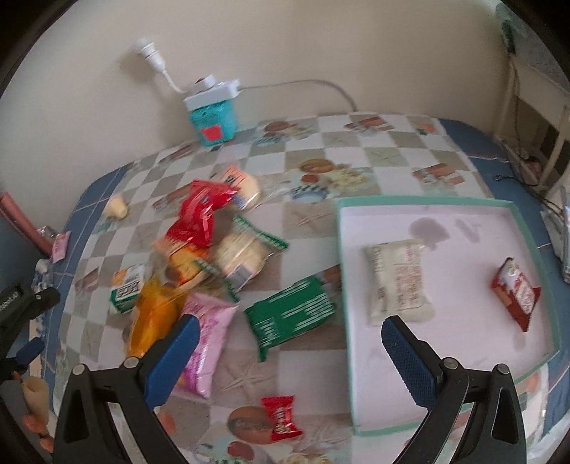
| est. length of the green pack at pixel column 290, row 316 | 72 millimetres. |
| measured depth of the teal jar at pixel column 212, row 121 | 361 millimetres. |
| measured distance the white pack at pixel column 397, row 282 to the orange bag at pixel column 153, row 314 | 236 millimetres. |
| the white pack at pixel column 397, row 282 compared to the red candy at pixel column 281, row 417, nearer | The red candy. |
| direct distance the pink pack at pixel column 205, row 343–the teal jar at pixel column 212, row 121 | 395 millimetres. |
